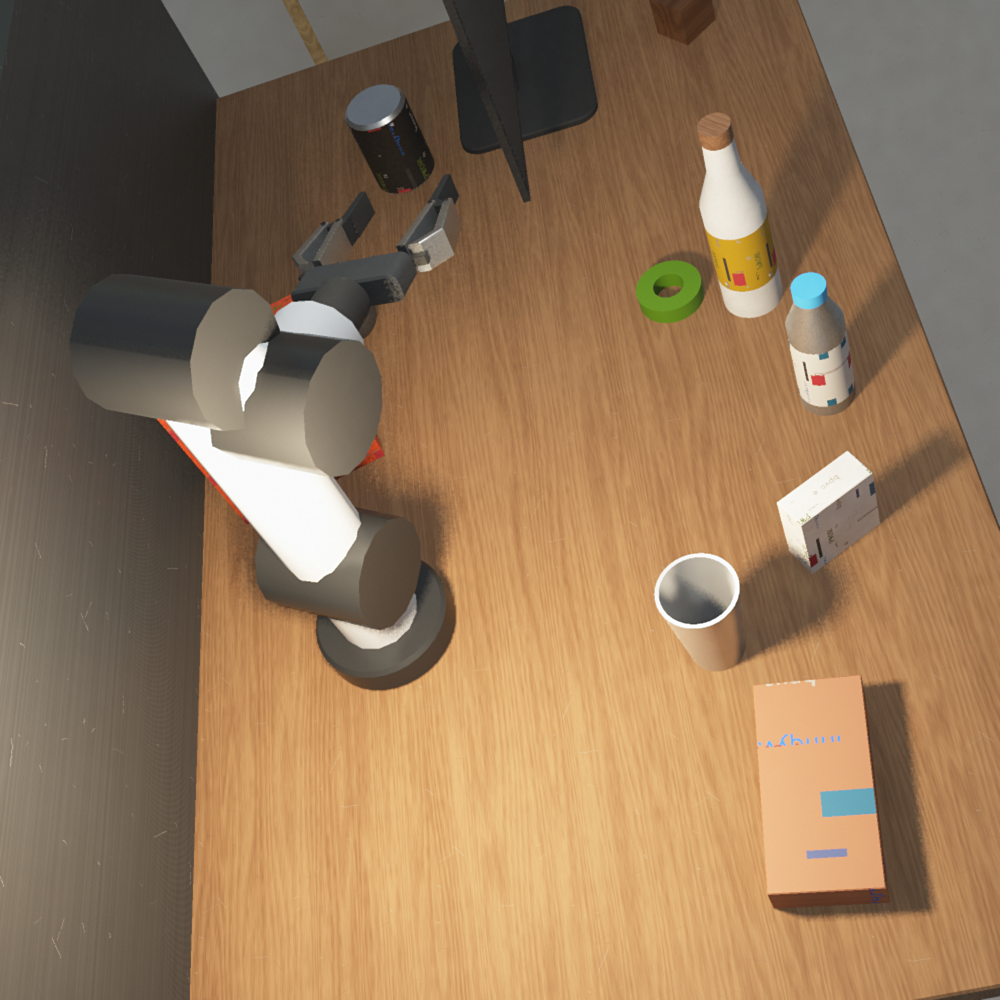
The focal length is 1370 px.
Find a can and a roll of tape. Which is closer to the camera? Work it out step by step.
Can: pixel (390, 139), depth: about 157.2 cm
Roll of tape: pixel (675, 303), depth: about 139.6 cm
Depths: 139.6 < 157.2
Closer to the camera: roll of tape
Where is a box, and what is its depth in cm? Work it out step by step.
Location: (818, 794)
Edges: (807, 680), (829, 905)
Size in pixels = sqrt((829 - 807)^2 + (905 - 680)^2) = 226 px
Actual size: about 17.7 cm
Distance = focal length * actual size / size in pixels = 1370 * 17.7 / 226 = 107.3 cm
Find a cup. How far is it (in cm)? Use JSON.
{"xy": [703, 601], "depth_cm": 117.9}
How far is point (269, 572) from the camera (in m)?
1.183
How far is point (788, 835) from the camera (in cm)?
105.0
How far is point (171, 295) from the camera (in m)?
0.932
